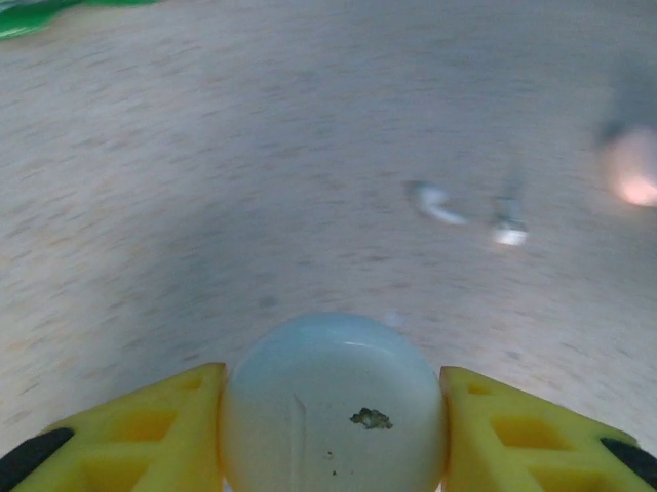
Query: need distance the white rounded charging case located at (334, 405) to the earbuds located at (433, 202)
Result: 177 mm.
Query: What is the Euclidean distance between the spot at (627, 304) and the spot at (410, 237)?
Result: 155 mm.
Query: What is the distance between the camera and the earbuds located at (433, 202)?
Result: 232 mm.
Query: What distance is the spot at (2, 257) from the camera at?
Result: 163 mm.
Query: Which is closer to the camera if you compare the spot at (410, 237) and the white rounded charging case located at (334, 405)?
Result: The white rounded charging case located at (334, 405).
